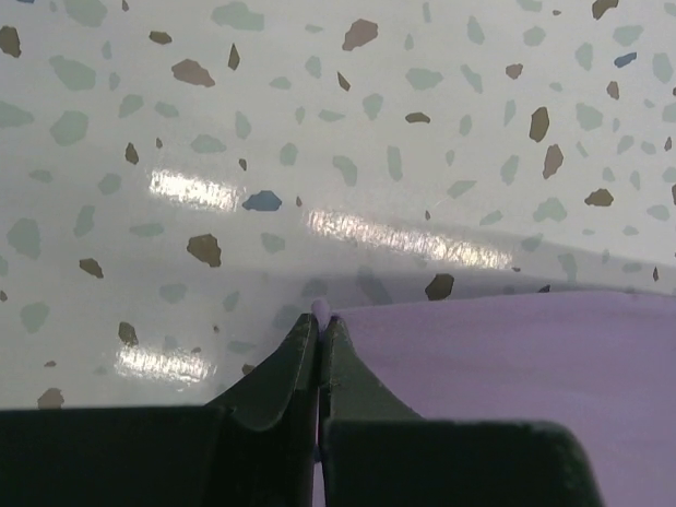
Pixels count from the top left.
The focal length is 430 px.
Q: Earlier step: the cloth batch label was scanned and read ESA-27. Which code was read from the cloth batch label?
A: The cloth batch label read ESA-27.
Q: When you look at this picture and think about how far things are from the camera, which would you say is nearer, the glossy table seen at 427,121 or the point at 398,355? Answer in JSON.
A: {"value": "point at 398,355"}
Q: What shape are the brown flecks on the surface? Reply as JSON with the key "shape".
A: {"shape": "irregular"}
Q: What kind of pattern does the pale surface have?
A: Terrazzo-like scattered chips
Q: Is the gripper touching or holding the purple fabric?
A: Yes, it is.
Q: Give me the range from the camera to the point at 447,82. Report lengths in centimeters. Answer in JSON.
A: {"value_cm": 23.6}
